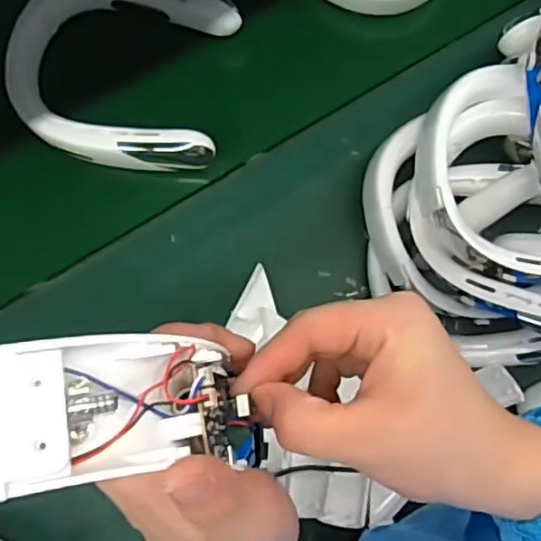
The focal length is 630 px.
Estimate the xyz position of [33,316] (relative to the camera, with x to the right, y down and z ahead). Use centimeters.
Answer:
(-22.0, 4.3, 63.1)

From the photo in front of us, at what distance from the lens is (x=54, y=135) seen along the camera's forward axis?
0.618 metres

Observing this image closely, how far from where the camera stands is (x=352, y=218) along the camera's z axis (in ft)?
2.046

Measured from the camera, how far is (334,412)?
233 mm

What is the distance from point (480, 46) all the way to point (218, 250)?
0.326 meters

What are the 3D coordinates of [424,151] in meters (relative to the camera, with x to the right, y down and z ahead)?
(0.131, -0.100, 0.515)

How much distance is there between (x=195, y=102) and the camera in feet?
2.389

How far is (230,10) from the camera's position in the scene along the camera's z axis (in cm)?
62.2

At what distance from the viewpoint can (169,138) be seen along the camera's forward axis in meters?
0.601

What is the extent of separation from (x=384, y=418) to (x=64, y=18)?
566 mm

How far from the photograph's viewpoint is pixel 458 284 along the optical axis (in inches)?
19.86

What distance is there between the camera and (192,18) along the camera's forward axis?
0.626 meters

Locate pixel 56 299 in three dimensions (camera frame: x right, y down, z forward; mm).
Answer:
(-200, 28, 634)

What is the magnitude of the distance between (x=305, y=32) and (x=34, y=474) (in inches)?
24.68

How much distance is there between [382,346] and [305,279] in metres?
0.393

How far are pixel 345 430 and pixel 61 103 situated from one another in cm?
55.5

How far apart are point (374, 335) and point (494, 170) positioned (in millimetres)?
388

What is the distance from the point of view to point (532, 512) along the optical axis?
24.3 cm
